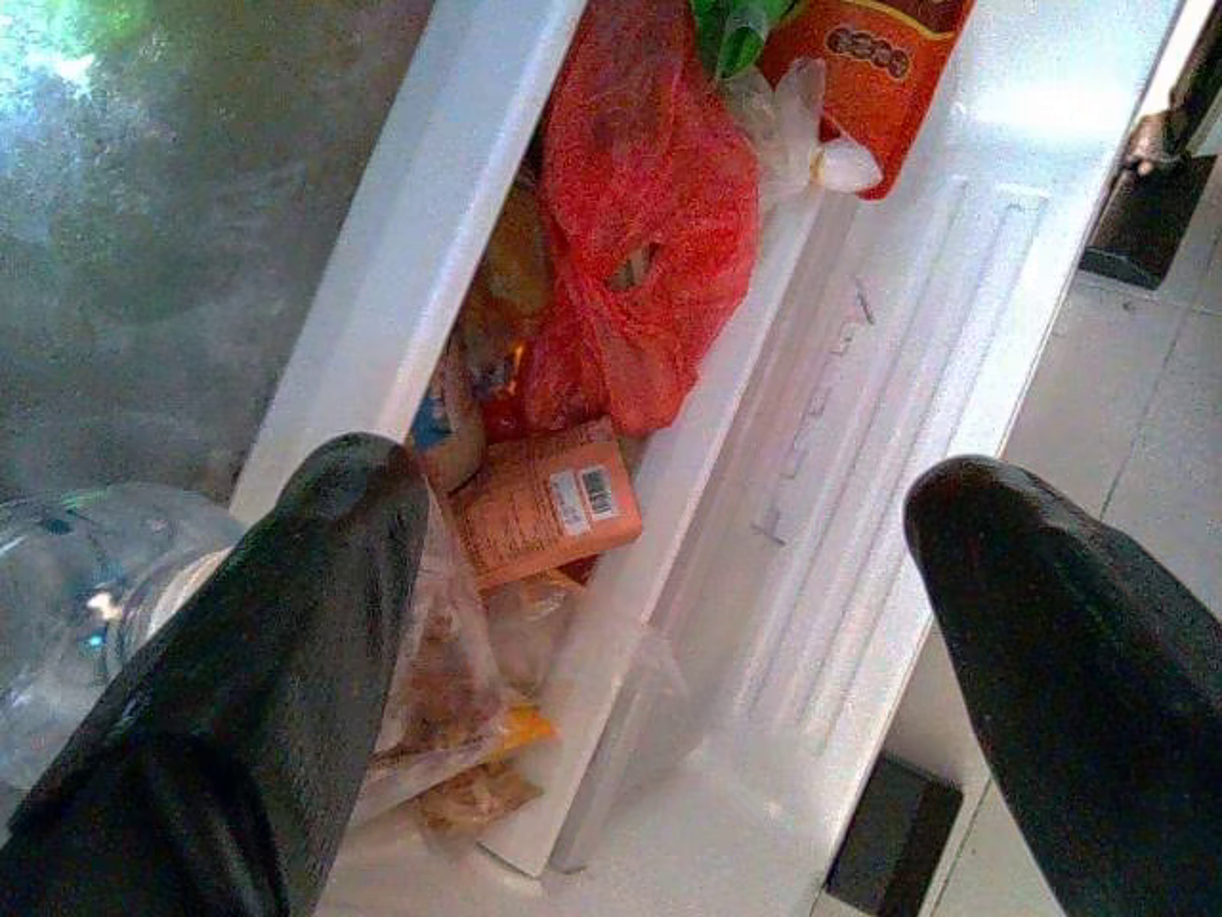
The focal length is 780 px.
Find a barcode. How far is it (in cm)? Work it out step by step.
Pixel: (600, 493)
Edge pixels: (591, 468), (607, 519)
Span in pixels = √((607 − 591)² + (519 − 468)²) = 53 px
Actual span ≈ 2.2 cm
Distance from the camera = focal length × actual span / span in pixels = 780 × 2.2 / 53 = 32.4 cm
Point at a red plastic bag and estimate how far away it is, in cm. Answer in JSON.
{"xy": [642, 213], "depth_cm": 27.0}
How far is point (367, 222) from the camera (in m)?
0.165
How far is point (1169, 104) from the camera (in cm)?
53.8
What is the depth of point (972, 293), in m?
0.581
